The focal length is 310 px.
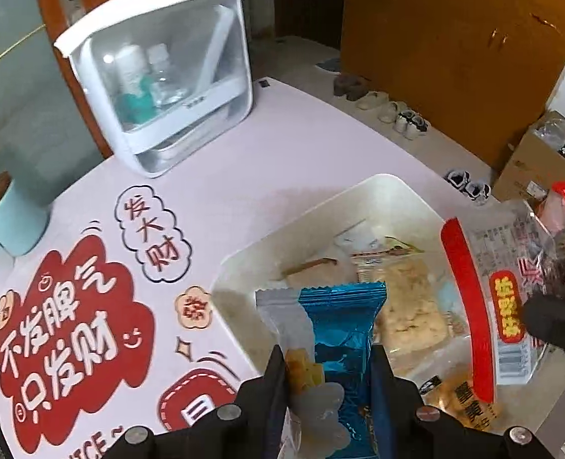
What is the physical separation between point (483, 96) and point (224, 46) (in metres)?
1.492

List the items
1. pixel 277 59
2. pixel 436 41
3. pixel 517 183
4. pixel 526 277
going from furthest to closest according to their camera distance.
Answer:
pixel 277 59 > pixel 436 41 > pixel 517 183 > pixel 526 277

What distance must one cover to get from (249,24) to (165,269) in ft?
9.981

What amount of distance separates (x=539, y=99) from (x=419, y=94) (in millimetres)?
750

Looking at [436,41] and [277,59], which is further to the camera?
[277,59]

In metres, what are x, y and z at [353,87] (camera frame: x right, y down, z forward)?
(0.431, -0.947, 1.849)

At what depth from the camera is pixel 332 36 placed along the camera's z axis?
7.939 ft

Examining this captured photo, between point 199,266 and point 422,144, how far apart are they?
1610mm

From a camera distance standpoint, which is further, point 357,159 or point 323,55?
point 323,55

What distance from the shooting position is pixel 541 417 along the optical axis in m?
0.166

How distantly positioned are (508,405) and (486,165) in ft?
5.596

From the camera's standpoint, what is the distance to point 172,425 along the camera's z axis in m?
0.275

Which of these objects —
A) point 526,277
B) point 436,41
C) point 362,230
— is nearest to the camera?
point 526,277

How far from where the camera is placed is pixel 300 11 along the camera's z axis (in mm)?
2459

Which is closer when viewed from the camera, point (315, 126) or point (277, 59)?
point (315, 126)

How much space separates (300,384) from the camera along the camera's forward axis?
10.9 centimetres

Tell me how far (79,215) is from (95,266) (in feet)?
0.440

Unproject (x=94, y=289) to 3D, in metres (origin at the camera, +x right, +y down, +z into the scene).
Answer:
(-0.275, 0.074, 0.384)

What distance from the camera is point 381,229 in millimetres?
394

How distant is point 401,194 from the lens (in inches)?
13.37

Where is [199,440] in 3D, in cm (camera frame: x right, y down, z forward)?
(-2.4, 5.3, 6.5)

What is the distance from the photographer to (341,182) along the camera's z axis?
45.7 centimetres

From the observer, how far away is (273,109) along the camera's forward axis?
588mm
